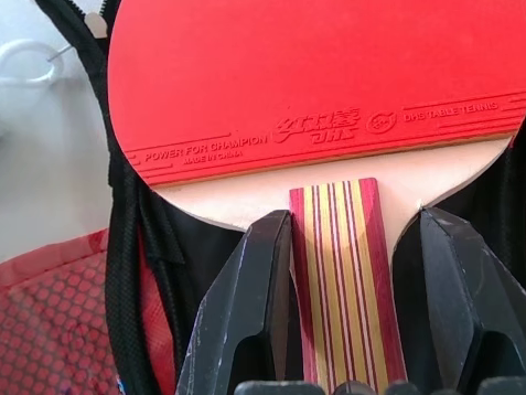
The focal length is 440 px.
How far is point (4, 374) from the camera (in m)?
0.168
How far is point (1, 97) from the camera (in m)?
0.225
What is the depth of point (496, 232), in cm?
16.3
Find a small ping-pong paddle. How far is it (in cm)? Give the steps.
Position in the image: (326, 78)
Endpoints: (131, 164), (490, 164)
Size in the image = 490 - 131 = 359 px
Real size ≈ 11.8 cm
Distance from the camera = focal length × real size / size in the image = 440 × 11.8 / 359 = 14.5 cm
